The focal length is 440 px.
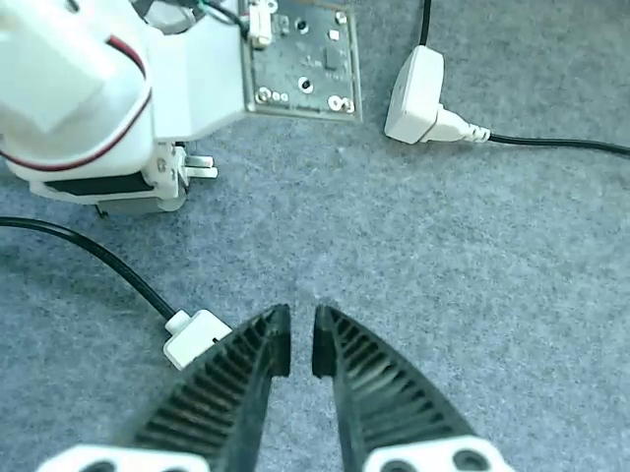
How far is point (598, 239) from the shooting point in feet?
0.885

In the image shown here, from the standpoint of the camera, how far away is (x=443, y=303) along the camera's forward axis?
245 mm

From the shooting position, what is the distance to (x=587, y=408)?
24.5 cm

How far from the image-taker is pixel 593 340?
25.5 centimetres

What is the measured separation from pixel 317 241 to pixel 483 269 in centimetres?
9.7

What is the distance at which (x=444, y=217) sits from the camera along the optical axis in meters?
0.257

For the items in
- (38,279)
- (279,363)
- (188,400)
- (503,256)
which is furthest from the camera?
(503,256)

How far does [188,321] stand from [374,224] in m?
0.110

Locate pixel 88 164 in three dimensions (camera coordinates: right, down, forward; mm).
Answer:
(-73, -22, 137)

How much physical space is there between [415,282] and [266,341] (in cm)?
14.7

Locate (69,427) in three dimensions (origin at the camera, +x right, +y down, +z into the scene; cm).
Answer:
(-11.7, 8.7, 20.4)

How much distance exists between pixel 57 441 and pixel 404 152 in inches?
8.99

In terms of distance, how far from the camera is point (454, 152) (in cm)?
26.7

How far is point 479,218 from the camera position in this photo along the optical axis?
0.260 m

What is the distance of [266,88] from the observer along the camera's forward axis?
0.130m

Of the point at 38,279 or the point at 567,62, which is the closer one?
the point at 38,279

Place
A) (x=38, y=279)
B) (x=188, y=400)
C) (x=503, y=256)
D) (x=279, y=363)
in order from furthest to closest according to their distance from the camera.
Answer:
(x=503, y=256)
(x=38, y=279)
(x=279, y=363)
(x=188, y=400)

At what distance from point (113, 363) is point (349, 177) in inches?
6.06

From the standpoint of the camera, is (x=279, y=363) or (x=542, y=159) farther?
(x=542, y=159)

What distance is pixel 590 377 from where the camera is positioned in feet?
0.819

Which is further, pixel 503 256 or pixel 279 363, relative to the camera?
pixel 503 256

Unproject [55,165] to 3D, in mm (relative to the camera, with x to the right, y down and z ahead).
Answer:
(-82, -22, 135)

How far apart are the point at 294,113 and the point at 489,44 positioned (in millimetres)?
213
